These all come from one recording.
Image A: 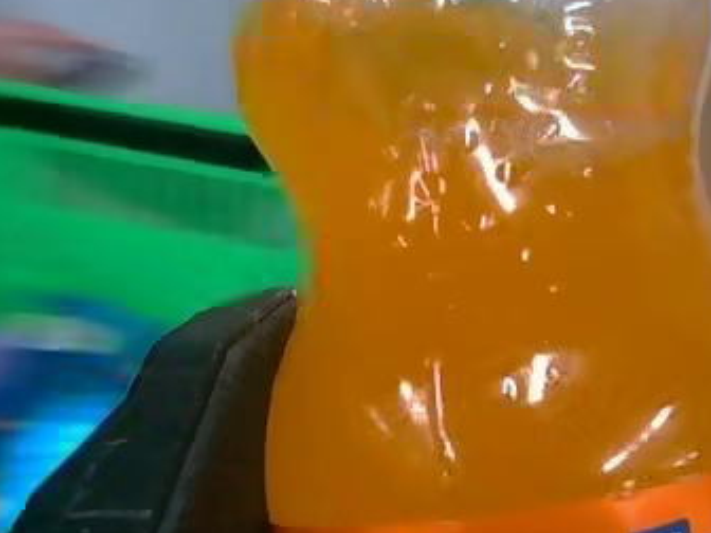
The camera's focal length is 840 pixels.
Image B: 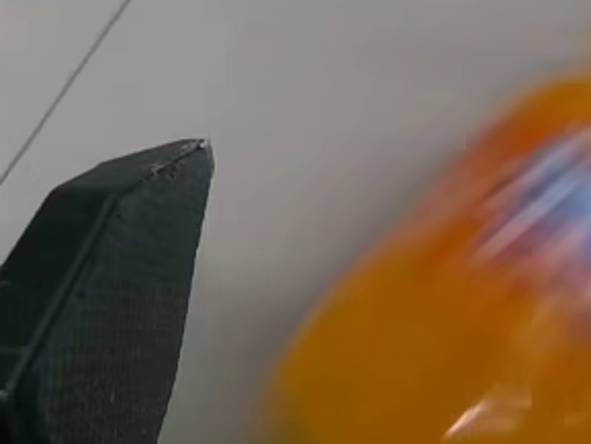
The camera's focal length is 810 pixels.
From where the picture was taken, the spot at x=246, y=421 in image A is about 7.7 cm away.
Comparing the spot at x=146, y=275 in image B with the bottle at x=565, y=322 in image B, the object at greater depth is the bottle at x=565, y=322 in image B.
